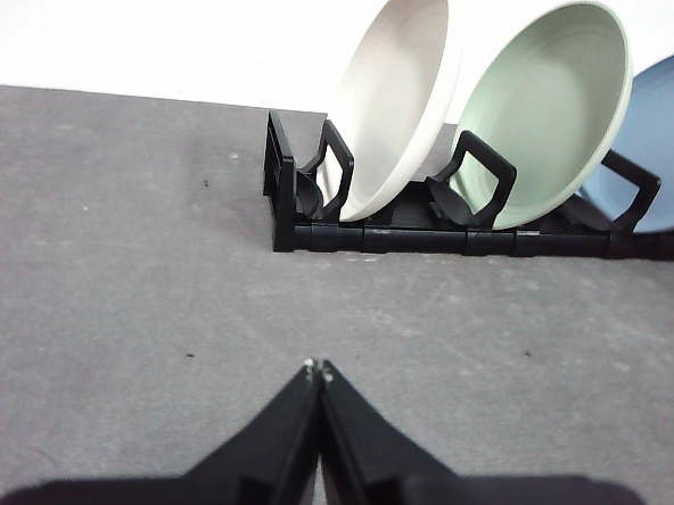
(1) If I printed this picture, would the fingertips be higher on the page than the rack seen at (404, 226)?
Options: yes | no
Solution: no
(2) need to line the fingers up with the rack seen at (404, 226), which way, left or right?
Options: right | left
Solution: right
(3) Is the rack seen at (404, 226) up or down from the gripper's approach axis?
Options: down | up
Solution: down
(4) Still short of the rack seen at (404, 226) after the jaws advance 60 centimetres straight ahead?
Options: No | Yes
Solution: No
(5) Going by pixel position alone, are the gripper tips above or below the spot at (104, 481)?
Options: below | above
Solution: above
